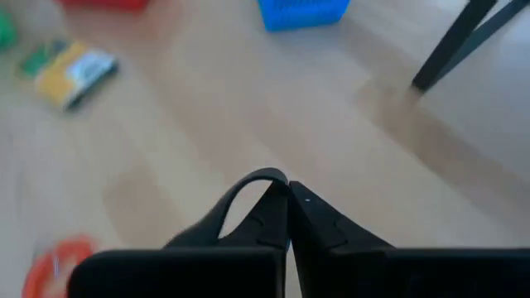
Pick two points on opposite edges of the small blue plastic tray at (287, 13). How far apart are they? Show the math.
Real size ≈ 9.2 cm
Opposite edges: (262, 15), (342, 15)
Apparent size = 342 − 262 = 80 px
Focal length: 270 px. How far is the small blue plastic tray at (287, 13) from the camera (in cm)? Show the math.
Distance = focal length × real size ÷ apparent size = 270 × 9.2 ÷ 80 = 31.1 cm
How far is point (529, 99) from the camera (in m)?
0.254
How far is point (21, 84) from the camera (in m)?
0.306
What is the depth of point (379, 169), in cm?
23.2
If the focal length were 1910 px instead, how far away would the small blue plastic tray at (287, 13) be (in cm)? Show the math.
Distance = focal length × real size ÷ apparent size = 1910 × 9.2 ÷ 80 = 219.7 cm
